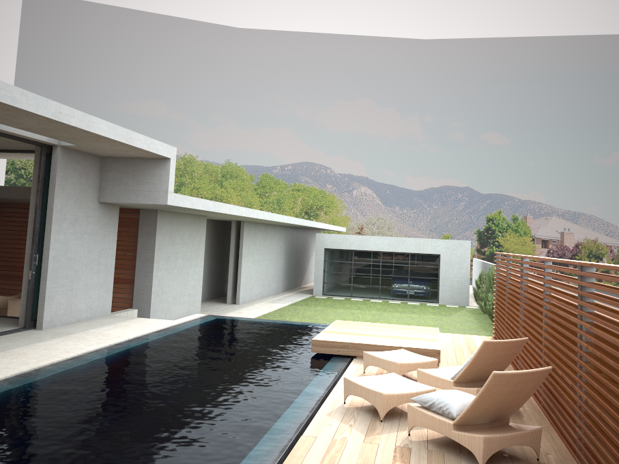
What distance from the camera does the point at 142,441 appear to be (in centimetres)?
545

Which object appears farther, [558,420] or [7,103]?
[7,103]

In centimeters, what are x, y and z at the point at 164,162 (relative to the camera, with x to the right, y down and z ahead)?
(-288, -138, 1195)

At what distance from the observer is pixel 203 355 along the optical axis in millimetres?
9325

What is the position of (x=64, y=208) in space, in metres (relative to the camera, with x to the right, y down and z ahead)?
(-4.49, -0.44, 11.13)

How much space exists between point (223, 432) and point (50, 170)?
23.0 ft

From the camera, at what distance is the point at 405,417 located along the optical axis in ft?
21.4

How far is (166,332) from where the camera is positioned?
36.8 feet

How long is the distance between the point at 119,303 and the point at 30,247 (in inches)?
184

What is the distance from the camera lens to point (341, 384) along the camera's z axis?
783 cm

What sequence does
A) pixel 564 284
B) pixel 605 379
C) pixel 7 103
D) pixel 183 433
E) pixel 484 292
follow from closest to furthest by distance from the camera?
pixel 605 379 → pixel 183 433 → pixel 564 284 → pixel 7 103 → pixel 484 292

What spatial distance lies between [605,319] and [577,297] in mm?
1088

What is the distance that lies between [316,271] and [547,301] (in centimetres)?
2029

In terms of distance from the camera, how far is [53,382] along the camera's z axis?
731cm

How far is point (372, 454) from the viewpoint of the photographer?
17.6 feet

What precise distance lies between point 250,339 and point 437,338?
129 inches

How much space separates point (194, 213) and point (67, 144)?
5.72m

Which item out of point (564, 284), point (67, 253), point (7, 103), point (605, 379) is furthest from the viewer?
point (67, 253)

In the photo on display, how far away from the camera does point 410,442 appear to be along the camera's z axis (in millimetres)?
5719

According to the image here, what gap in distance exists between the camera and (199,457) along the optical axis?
512 centimetres

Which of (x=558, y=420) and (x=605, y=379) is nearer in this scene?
(x=605, y=379)

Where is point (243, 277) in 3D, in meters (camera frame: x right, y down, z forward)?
(-2.39, 1.62, 22.03)

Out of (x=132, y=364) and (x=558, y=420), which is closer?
(x=558, y=420)
